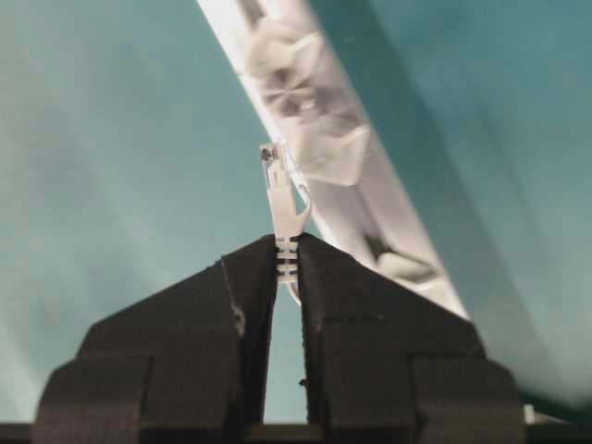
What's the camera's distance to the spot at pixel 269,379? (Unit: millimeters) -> Looks like 236 mm.
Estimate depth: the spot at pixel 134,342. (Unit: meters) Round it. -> It's about 0.08 m away.
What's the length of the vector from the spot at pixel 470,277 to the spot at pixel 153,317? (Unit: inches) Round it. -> Somewhere around 6 in.
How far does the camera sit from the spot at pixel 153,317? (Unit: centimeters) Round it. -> 9 cm, roughly.
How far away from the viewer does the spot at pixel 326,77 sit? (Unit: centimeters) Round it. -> Maybe 19 cm.
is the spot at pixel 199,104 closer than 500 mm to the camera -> Yes.
